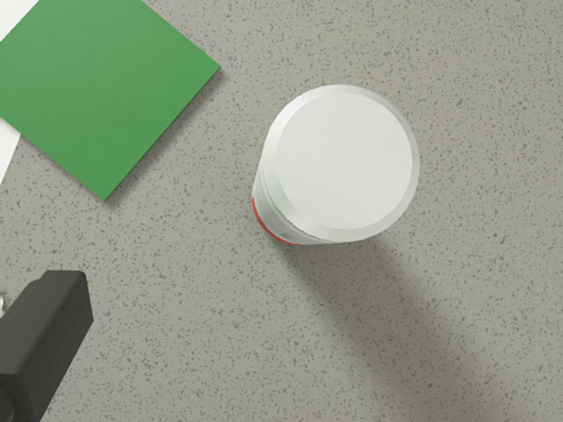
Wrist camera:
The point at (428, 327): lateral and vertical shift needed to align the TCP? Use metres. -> It needs 0.074 m to the right and 0.136 m down.
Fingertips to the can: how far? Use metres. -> 0.079 m, roughly.
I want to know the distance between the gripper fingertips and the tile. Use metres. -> Around 0.243 m to the tile.
